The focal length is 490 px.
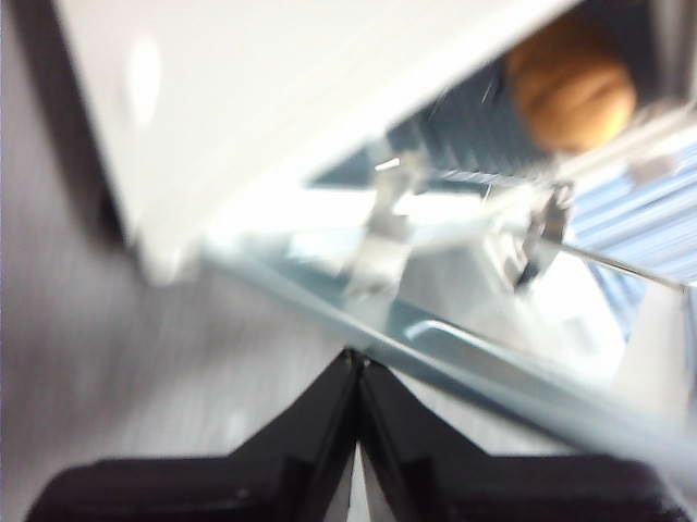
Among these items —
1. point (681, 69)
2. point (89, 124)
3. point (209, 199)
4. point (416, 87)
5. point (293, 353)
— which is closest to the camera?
point (416, 87)

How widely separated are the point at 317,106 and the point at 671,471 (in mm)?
133

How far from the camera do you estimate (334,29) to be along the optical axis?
106mm

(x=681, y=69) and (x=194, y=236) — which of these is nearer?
(x=194, y=236)

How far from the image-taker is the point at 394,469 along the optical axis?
7.6 centimetres

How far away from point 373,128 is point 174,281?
0.429ft

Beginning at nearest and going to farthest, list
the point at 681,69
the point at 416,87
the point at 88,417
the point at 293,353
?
the point at 416,87, the point at 88,417, the point at 293,353, the point at 681,69

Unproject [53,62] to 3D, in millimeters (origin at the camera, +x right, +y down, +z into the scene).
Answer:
(-122, -80, 200)

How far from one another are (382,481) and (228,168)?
0.08 meters

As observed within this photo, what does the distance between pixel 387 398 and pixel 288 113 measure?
6.8cm

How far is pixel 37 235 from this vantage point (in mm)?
172

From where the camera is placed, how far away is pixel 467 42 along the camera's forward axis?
98 mm

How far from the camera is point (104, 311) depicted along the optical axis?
0.18m

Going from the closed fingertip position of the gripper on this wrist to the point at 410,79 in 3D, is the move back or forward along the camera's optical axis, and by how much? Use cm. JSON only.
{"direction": "back", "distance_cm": 2.1}

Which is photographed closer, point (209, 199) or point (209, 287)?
point (209, 199)

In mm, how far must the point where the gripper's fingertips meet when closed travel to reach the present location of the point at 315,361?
135

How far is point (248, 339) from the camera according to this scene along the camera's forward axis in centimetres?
22.7

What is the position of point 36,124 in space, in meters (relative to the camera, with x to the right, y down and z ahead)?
(-0.119, -0.051, 0.185)

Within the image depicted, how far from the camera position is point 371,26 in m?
0.10

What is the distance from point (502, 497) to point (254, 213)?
0.10 m

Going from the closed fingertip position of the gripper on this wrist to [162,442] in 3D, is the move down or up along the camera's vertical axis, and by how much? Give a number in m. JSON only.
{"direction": "down", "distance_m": 0.035}

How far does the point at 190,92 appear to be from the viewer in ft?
0.42

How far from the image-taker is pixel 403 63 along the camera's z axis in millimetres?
101

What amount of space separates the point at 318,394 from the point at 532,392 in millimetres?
65

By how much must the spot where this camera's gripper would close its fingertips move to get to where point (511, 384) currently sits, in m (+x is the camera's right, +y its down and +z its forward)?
(0.041, 0.004, 0.011)

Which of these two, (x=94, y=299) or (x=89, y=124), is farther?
(x=89, y=124)

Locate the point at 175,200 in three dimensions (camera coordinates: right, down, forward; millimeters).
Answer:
(-50, -17, 137)
